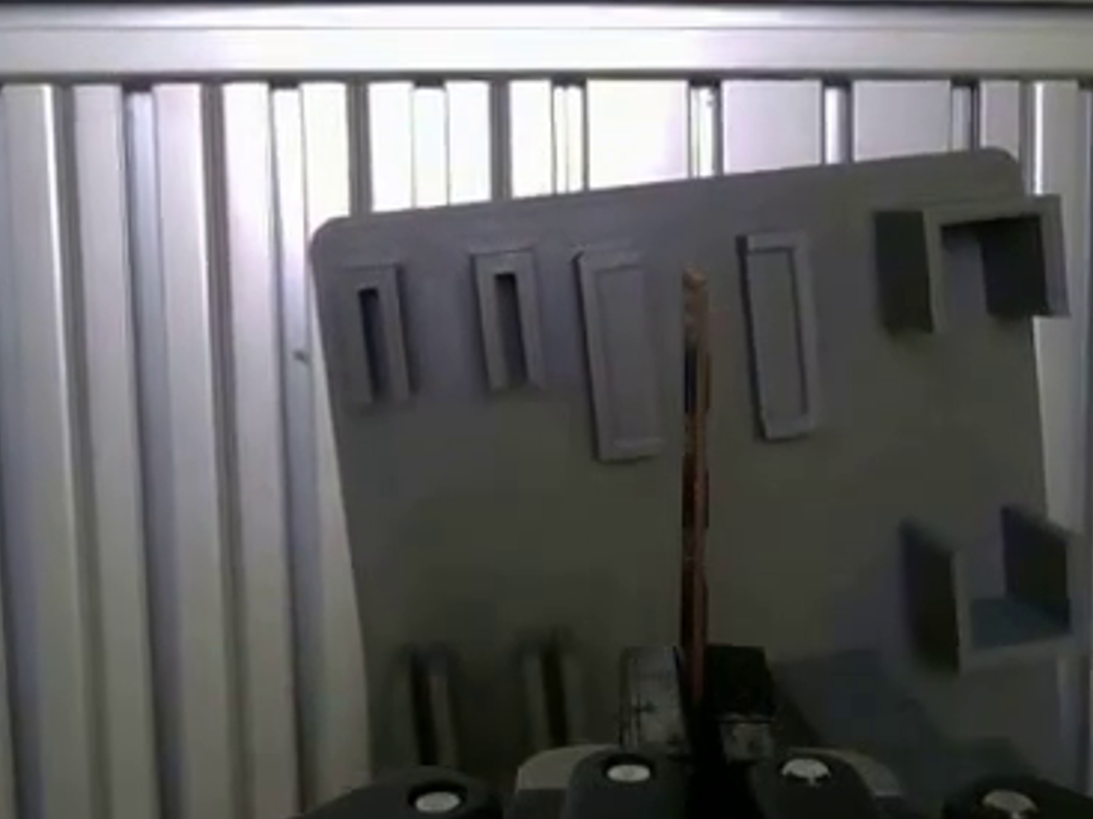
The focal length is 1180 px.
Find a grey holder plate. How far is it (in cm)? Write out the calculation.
Position in the image: (501, 335)
Opposite edges: (346, 508), (1041, 459)
Span in pixels = sqrt((1041 - 346)^2 + (508 - 459)^2) = 697 px
True span: about 20.6 cm
Distance = focal length * true span / span in pixels = 1180 * 20.6 / 697 = 34.9 cm
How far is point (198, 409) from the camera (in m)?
0.331
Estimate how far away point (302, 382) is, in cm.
33.4
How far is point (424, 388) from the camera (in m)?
0.329
